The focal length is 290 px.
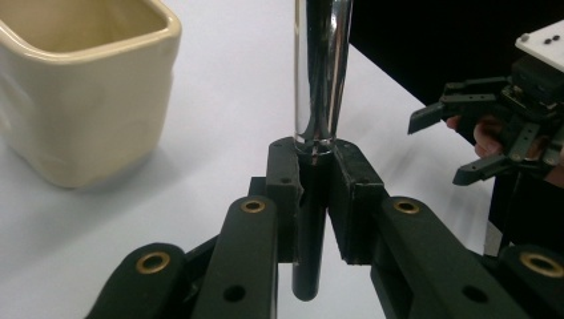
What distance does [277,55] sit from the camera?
0.391 metres

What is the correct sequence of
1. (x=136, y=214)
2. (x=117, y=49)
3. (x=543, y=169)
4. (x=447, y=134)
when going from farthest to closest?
(x=447, y=134) > (x=543, y=169) > (x=136, y=214) > (x=117, y=49)

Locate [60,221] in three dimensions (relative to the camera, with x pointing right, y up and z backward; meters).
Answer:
(-0.134, -0.038, -0.173)

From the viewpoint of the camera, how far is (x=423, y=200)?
33.7cm

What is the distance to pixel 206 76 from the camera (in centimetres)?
30.7

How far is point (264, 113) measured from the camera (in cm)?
31.0

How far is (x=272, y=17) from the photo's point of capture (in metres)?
0.450

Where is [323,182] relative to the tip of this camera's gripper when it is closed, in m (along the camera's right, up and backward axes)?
(0.004, -0.001, 0.015)

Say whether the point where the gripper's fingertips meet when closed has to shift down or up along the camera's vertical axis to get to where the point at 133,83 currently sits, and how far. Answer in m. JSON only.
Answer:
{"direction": "up", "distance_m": 0.046}

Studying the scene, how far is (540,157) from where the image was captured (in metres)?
0.243

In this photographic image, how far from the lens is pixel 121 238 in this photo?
182mm

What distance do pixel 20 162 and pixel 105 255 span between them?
84 mm

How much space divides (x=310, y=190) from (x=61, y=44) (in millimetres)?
192

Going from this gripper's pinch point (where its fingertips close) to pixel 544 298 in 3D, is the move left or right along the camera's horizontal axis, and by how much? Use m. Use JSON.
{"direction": "right", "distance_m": 0.036}

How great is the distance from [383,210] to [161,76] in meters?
0.145

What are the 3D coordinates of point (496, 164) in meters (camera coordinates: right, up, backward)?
(0.183, -0.004, -0.242)

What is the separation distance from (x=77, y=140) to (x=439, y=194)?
0.372 meters

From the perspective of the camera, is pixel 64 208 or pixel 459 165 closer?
pixel 64 208

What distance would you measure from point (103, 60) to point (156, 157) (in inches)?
4.44

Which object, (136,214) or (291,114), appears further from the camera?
(291,114)

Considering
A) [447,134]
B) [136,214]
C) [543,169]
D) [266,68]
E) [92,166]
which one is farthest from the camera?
[447,134]

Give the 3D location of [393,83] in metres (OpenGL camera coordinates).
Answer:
(0.193, 0.130, -0.492)

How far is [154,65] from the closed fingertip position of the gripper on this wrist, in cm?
10.4

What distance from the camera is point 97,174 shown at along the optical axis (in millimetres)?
184

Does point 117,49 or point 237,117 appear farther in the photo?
point 237,117

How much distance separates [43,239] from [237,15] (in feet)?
1.185

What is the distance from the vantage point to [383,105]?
0.431m
